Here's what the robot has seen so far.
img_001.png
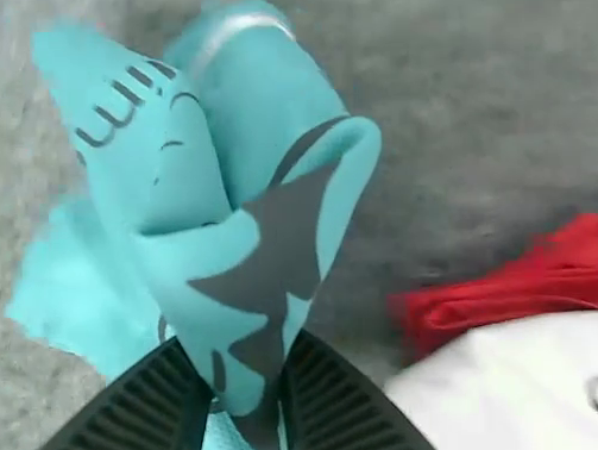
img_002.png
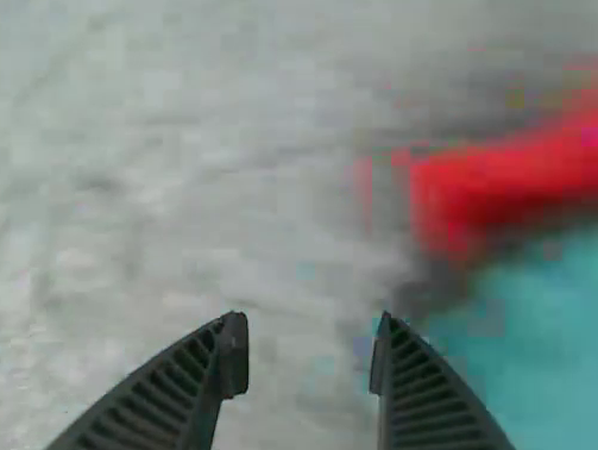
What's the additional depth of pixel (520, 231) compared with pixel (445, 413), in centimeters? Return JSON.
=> {"value_cm": 10.3}
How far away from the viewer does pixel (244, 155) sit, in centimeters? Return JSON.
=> {"value_cm": 20.5}
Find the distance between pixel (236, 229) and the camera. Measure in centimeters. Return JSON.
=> {"value_cm": 20.6}
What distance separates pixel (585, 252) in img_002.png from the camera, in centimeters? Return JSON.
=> {"value_cm": 19.4}
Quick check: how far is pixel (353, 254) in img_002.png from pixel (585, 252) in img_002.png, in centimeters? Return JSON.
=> {"value_cm": 8.2}
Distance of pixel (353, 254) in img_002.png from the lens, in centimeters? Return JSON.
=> {"value_cm": 20.9}
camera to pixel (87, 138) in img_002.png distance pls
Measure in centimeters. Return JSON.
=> {"value_cm": 20.1}
